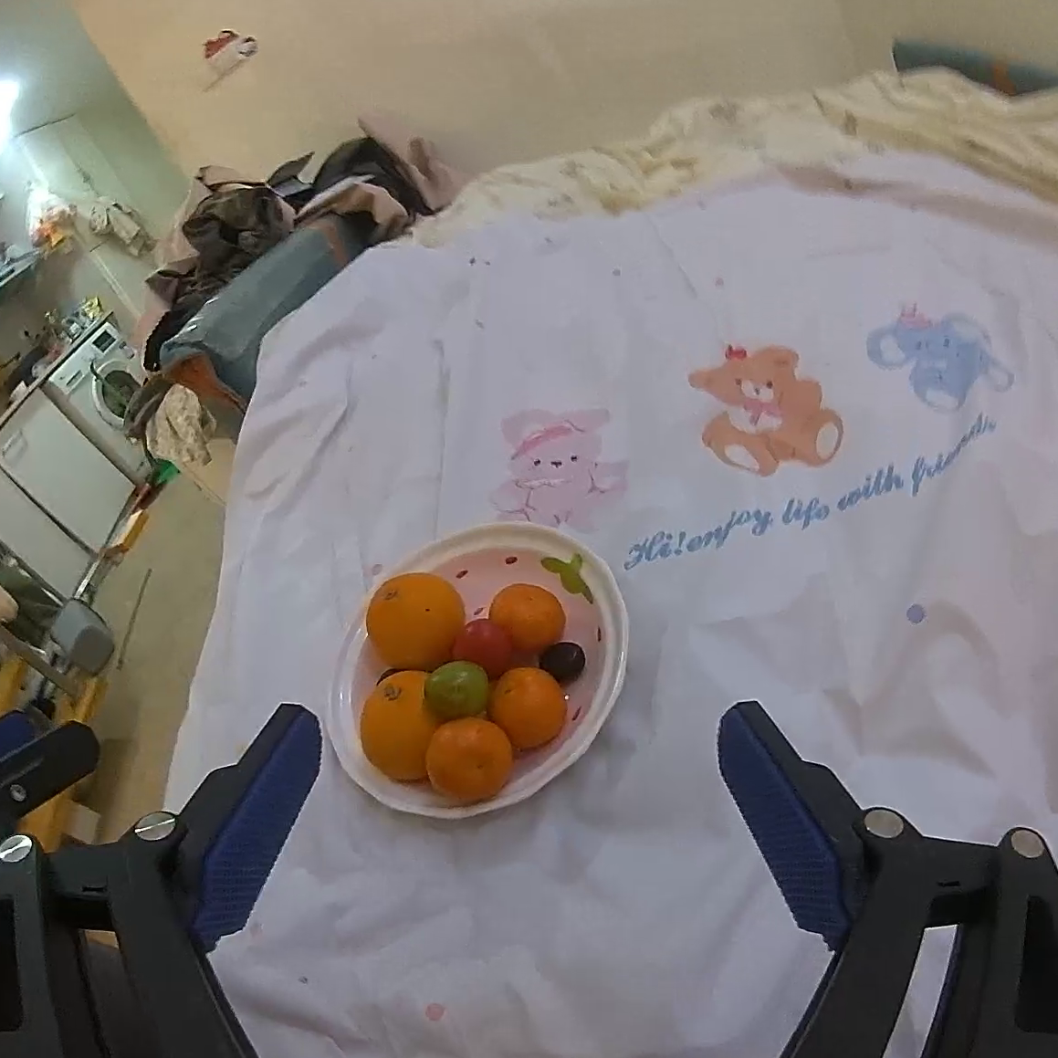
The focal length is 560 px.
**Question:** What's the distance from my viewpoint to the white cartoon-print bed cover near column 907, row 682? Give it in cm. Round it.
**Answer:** 22 cm

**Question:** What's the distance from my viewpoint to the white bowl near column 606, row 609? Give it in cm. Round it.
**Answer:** 32 cm

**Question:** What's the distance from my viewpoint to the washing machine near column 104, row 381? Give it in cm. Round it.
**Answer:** 214 cm

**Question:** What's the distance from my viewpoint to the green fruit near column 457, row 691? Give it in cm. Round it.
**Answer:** 28 cm

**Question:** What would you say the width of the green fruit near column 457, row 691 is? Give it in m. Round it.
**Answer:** 0.03 m

